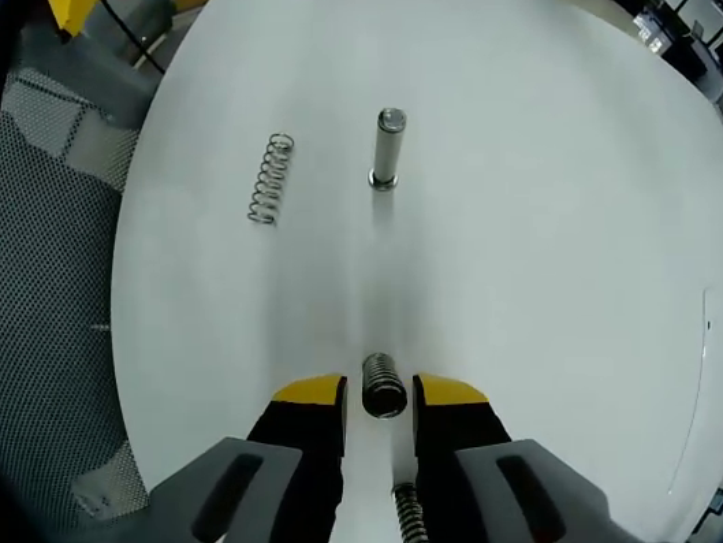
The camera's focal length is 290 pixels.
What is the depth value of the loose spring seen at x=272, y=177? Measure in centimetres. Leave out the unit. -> 15.8
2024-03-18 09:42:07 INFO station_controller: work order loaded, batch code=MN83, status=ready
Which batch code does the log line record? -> The log line records the batch code MN83.
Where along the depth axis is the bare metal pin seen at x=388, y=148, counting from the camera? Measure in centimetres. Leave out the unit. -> 11.8
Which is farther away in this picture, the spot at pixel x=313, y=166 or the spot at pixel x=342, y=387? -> spot at pixel x=313, y=166
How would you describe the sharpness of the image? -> Somewhat soft and slightly blurry
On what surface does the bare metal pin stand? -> On a white tabletop
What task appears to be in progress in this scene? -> Handling or assembling springs and pins
